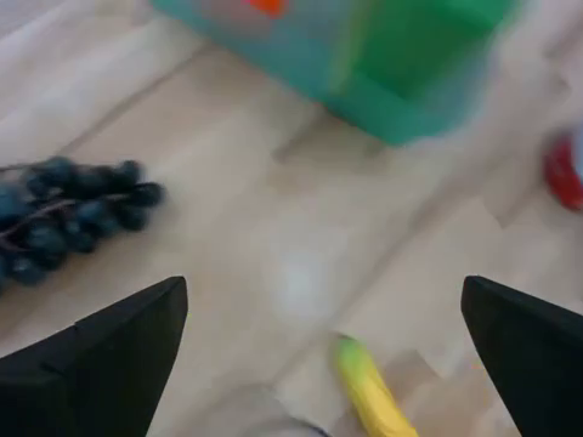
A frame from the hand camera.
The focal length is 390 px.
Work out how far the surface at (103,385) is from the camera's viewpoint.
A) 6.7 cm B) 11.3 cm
A) 6.7 cm
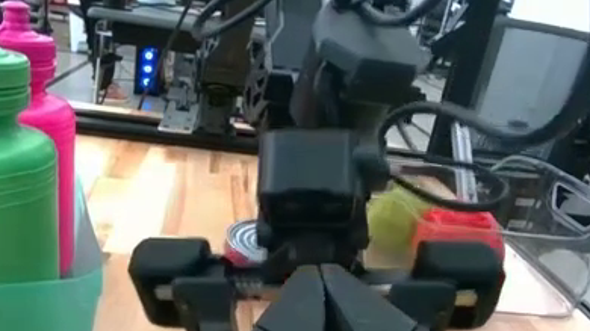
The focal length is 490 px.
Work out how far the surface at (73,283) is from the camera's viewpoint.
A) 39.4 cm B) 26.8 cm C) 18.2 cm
B) 26.8 cm
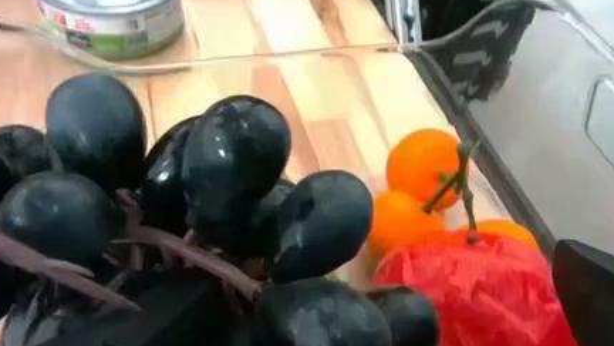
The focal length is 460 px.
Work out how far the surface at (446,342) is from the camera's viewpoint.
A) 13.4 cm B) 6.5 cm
A) 13.4 cm
